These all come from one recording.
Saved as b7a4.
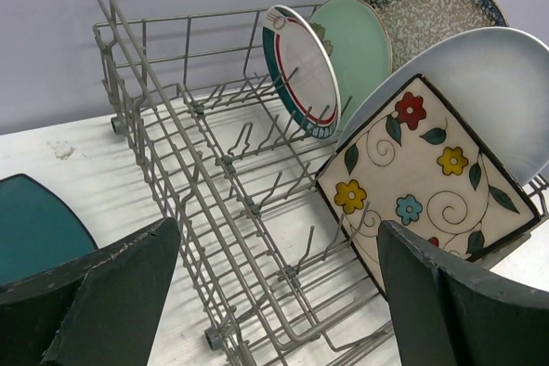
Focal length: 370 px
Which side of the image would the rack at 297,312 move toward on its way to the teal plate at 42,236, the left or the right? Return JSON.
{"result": "left"}
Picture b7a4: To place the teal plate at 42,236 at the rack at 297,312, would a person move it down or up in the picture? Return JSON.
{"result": "down"}
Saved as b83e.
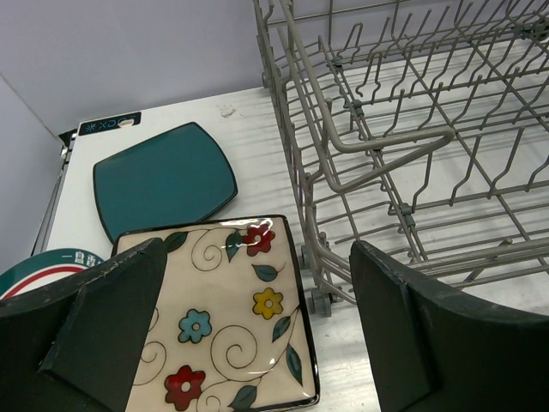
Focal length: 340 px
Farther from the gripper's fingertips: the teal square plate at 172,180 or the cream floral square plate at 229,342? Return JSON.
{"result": "teal square plate"}
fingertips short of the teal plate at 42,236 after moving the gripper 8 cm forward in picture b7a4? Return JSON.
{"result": true}
